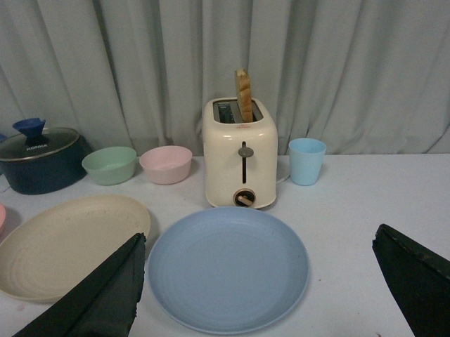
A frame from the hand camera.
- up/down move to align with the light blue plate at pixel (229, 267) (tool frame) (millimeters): down 256
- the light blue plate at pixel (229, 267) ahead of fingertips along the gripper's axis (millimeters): 207
